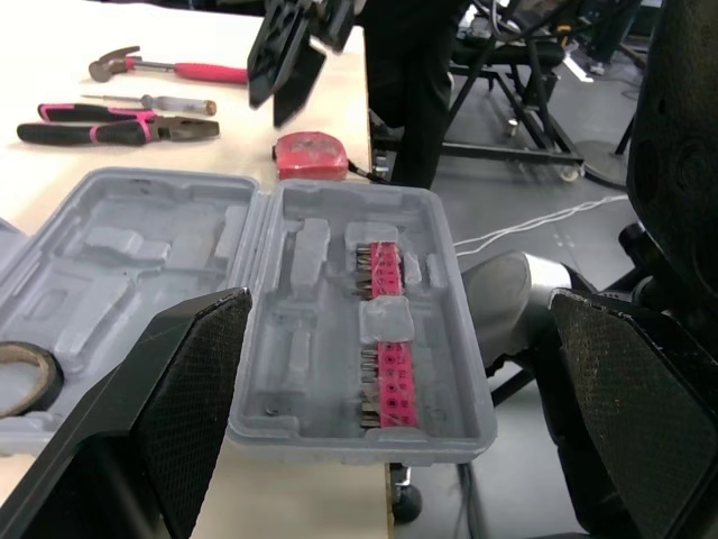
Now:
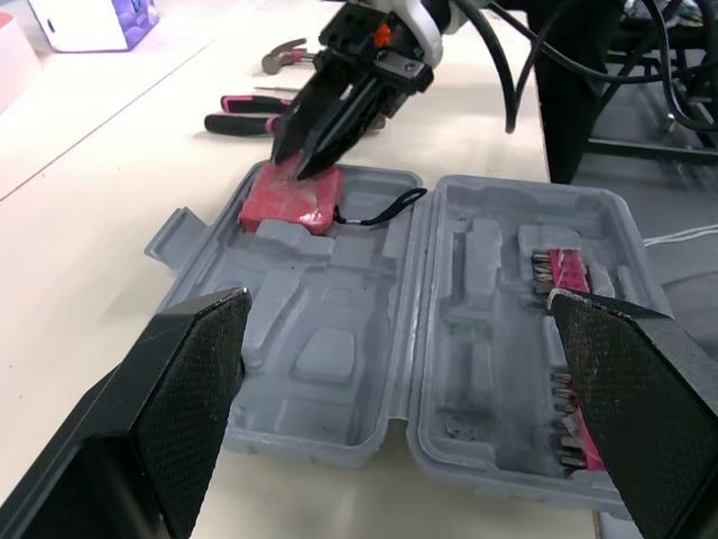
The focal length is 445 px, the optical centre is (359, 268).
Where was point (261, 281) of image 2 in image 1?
[87, 288]
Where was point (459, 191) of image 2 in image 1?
[295, 193]
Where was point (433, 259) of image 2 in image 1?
[263, 258]
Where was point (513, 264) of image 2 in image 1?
[340, 258]
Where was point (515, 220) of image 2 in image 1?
[346, 218]
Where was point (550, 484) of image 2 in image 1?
[349, 442]
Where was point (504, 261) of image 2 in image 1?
[330, 255]
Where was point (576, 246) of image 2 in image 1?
[393, 239]
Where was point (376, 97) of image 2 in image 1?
moved
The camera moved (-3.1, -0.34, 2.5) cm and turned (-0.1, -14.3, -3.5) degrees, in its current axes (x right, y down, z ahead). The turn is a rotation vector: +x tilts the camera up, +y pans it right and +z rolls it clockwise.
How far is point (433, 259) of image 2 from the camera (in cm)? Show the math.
In image 1: (263, 258)
Lens distortion: small
Corrected for the turn = (263, 258) rotated by (0.1, 14.3, 3.5) degrees = (376, 255)
Disparity in x = 376 − 433 = -57 px
Pixels from centre = 376 − 359 = 17 px
Depth = (focal length × move right − pixels from centre × move ahead) / disparity = (445 × (-3.1) − 17 × 2.5) / (-57) = (-1379.5 − 42.5) / (-57) = -1422 / (-57) = 24.9 cm
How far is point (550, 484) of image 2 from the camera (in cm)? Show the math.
In image 1: (349, 442)
Lens distortion: small
Corrected for the turn = (349, 442) rotated by (0.1, 14.3, 3.5) degrees = (451, 448)
Disparity in x = 451 − 550 = -99 px
Pixels from centre = 451 − 359 = 92 px
Depth = (focal length × move right − pixels from centre × move ahead) / disparity = (445 × (-3.1) − 92 × 2.5) / (-99) = (-1379.5 − 230) / (-99) = -1609.5 / (-99) = 16.3 cm
